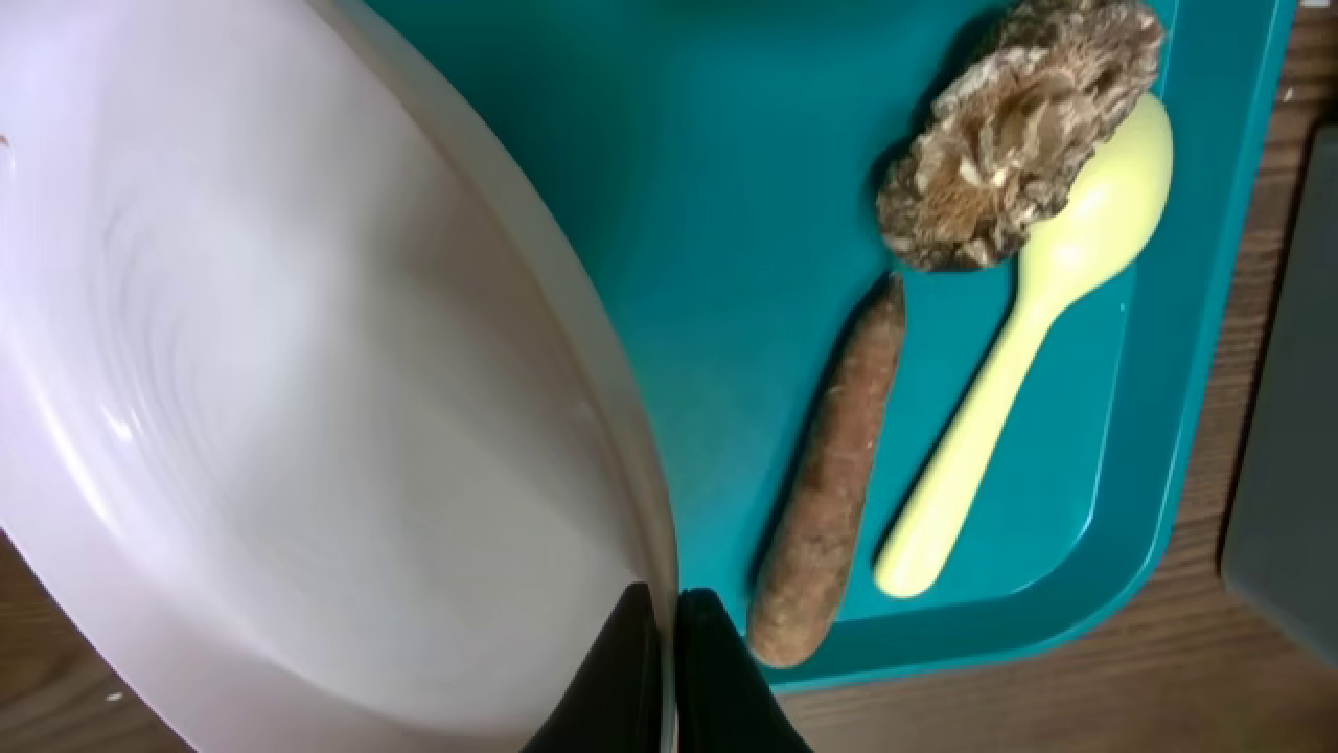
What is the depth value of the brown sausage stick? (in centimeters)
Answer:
The brown sausage stick sits about 19.7 cm away.
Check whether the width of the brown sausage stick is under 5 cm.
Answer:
yes
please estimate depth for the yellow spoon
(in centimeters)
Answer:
Its depth is about 17.0 cm.
